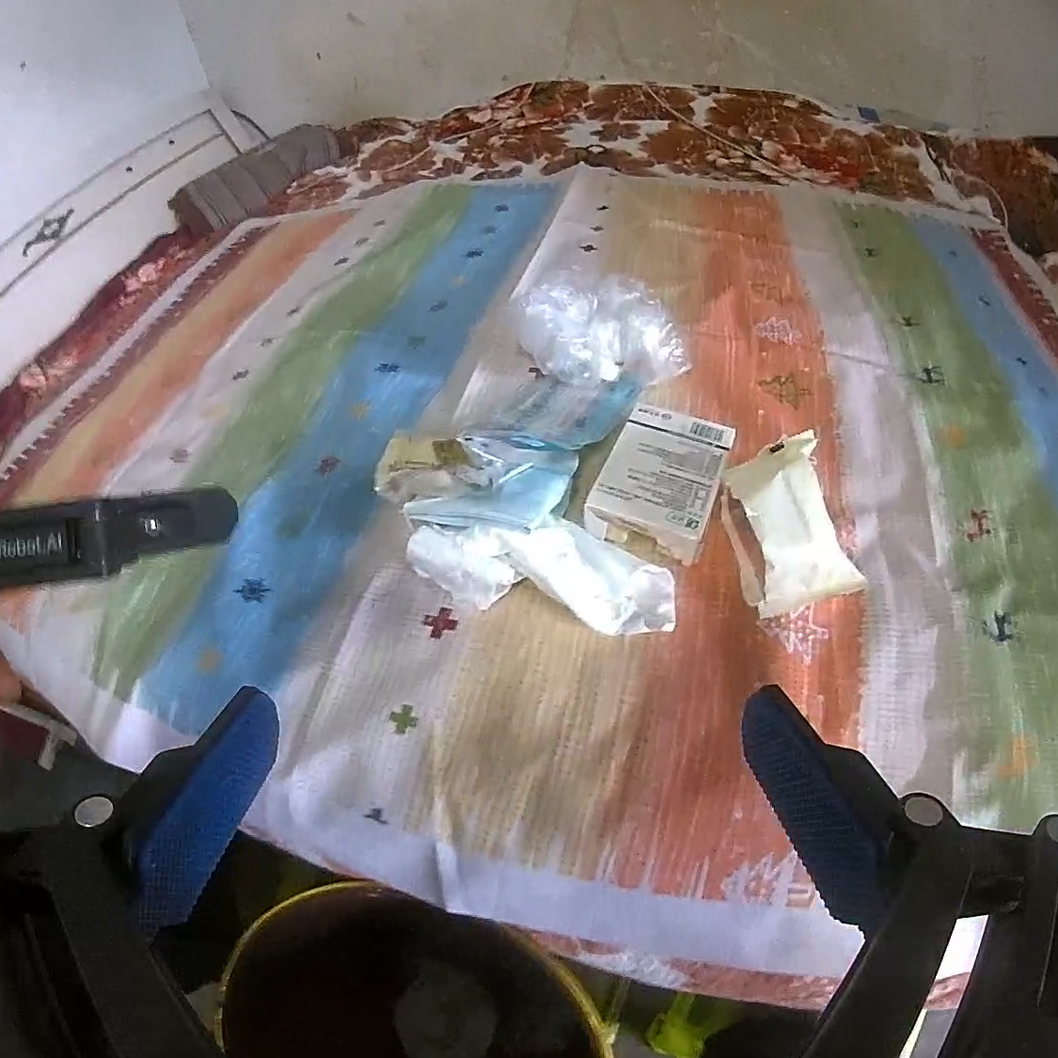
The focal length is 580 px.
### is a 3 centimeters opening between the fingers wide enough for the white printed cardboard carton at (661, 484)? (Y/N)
N

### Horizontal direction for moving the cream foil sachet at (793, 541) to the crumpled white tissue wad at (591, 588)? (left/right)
left

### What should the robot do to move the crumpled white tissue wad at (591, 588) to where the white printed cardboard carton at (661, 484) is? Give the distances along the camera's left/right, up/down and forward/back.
4.7 centimeters to the right / 5.8 centimeters up / 2.9 centimeters forward

